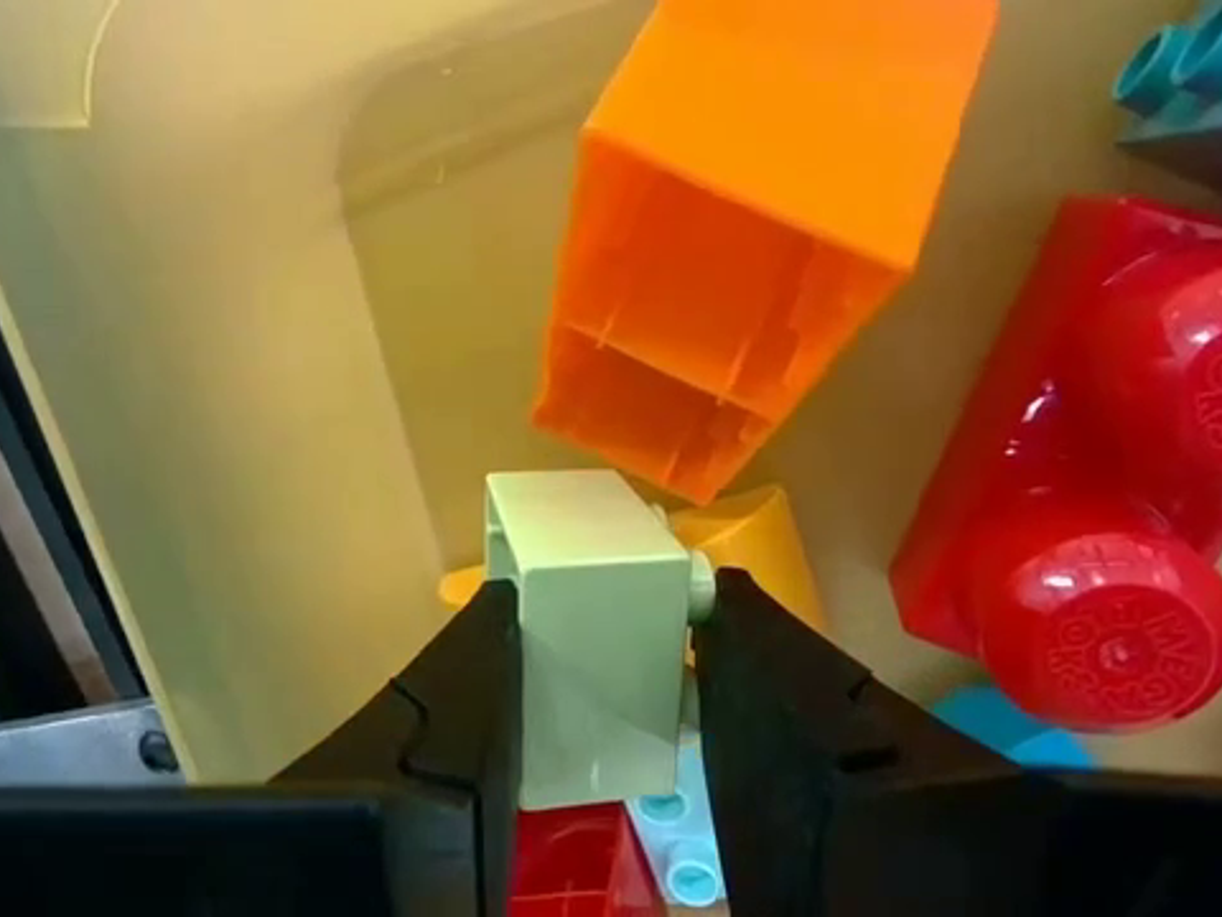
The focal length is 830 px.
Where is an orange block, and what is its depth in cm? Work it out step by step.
Position in the image: (770, 136)
Endpoints: (579, 163), (908, 271)
Apparent size = sqrt((908 - 579)^2 + (271 - 163)^2) = 346 px
Real size ≈ 3.0 cm
Distance = focal length * real size / apparent size = 830 * 3.0 / 346 = 7.2 cm
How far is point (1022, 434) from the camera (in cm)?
9.9
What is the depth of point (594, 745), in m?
0.09
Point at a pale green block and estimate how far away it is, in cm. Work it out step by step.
Position in the image: (581, 546)
Endpoints: (523, 641), (685, 623)
Apparent size = sqrt((685 - 523)^2 + (641 - 623)^2) = 163 px
Real size ≈ 1.8 cm
Distance = focal length * real size / apparent size = 830 * 1.8 / 163 = 9.2 cm
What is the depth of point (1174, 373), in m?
0.09
